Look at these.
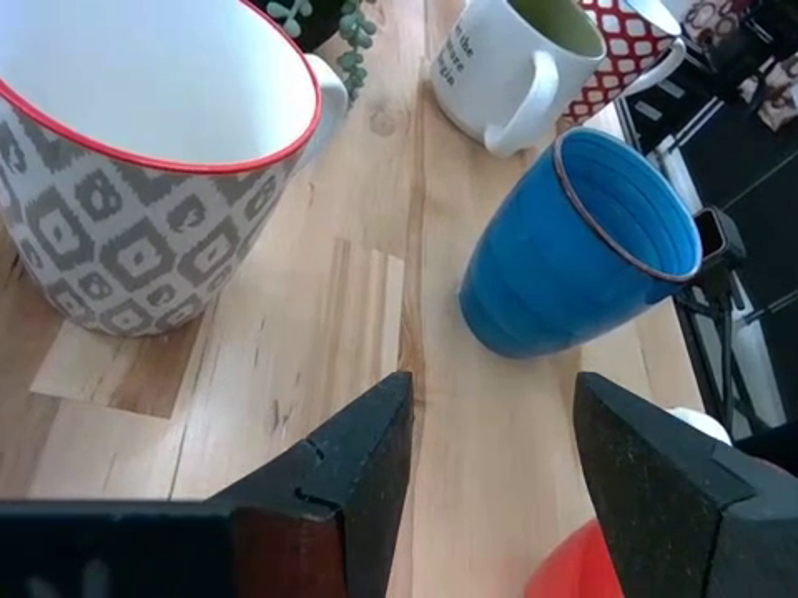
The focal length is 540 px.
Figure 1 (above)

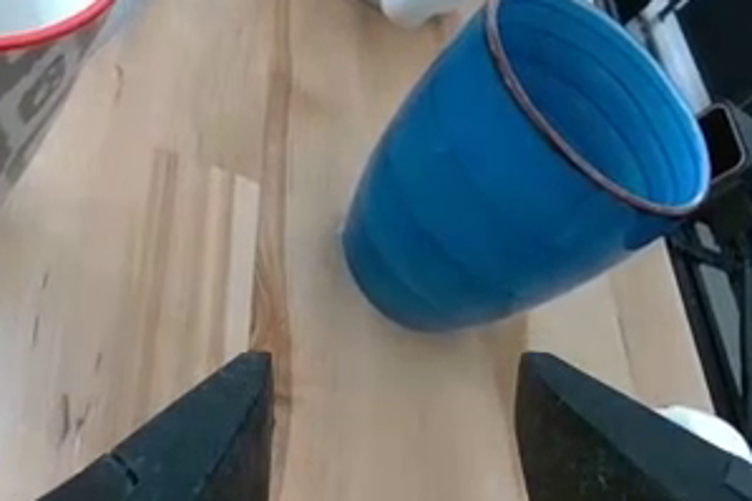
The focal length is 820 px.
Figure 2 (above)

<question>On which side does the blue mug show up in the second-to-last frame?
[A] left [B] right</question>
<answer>B</answer>
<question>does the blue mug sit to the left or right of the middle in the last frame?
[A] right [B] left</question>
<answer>A</answer>
